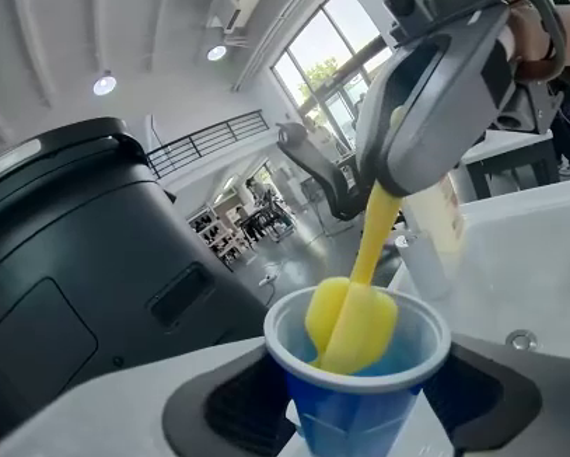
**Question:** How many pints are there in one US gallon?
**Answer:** There are eight pints in one US gallon.

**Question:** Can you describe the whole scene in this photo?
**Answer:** A robot's gripper is in action over a pale surface in a bright, high-ceilinged indoor space, with a yellow utensil dipping into a blue cup with a white rim. A large dark machine or container stands on the left, and tall windows, a railing and cluttered shelves can be seen in the background.

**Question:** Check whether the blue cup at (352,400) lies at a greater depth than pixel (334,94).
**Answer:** nope

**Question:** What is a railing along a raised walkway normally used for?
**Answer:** It keeps people from falling off the edge.

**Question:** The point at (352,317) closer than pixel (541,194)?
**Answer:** yep

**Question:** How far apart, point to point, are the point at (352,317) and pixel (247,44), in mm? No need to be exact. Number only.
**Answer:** 6913

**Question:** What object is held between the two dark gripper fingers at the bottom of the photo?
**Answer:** A blue plastic cup

